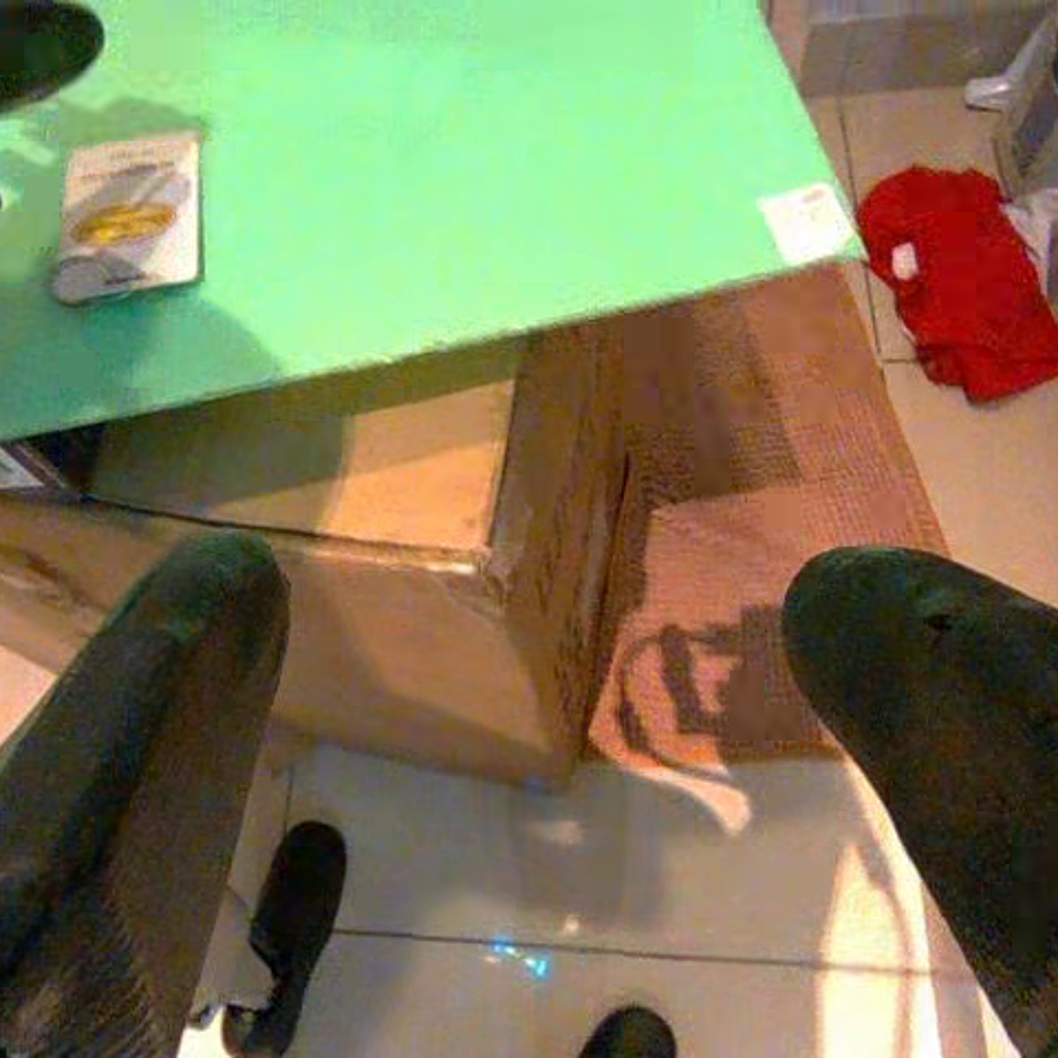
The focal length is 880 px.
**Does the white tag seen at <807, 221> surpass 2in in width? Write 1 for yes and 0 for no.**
0

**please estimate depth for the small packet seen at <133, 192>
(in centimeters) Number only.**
32.5

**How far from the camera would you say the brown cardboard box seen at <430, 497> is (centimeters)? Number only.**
30.7

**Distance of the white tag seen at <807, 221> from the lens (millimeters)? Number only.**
277

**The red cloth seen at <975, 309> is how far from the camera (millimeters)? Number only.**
791

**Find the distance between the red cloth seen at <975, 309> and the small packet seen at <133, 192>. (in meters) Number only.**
0.743

